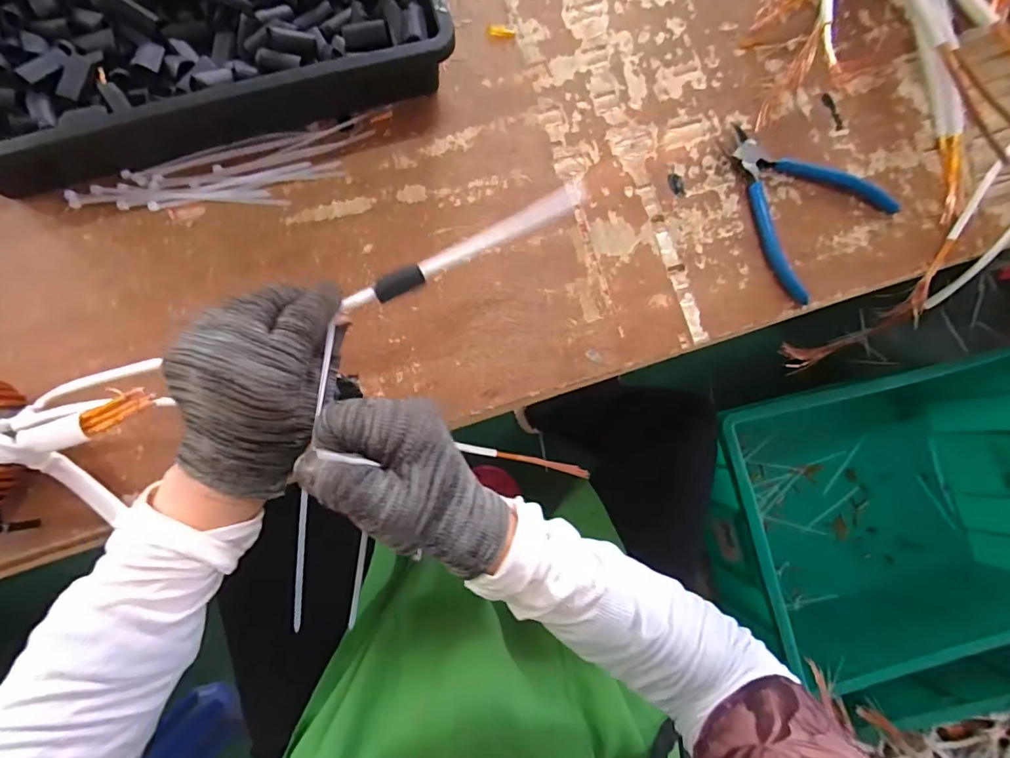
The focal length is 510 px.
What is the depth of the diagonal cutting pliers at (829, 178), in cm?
41.3
